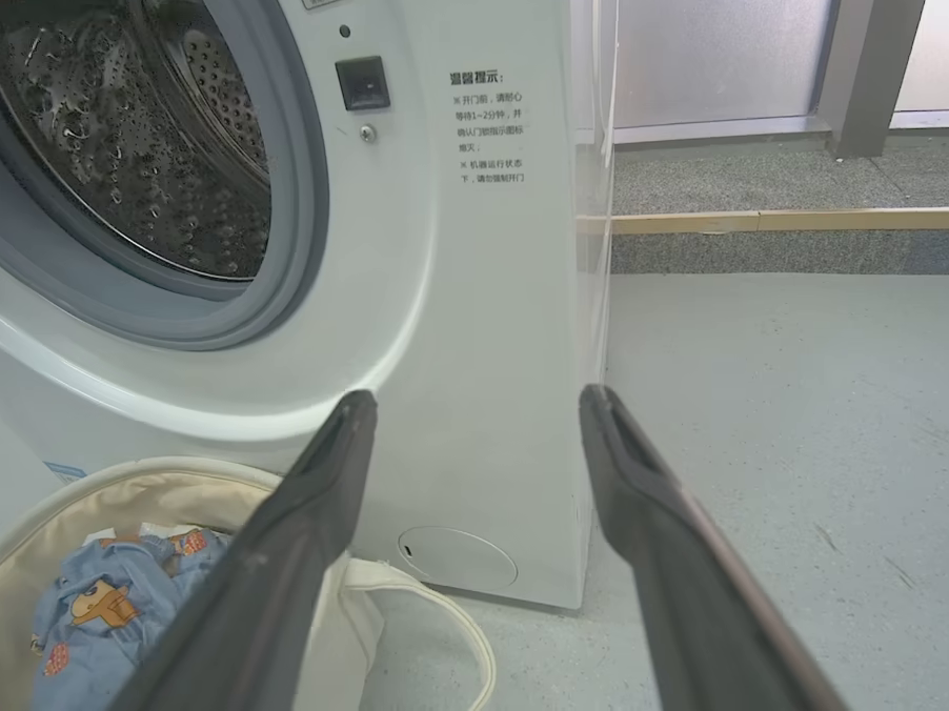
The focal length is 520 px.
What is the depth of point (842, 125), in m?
0.969
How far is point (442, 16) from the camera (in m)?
0.200
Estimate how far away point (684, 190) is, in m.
0.955
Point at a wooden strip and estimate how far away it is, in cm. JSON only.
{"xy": [859, 222], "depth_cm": 83.8}
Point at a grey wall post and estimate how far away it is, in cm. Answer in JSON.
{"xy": [869, 48], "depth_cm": 88.8}
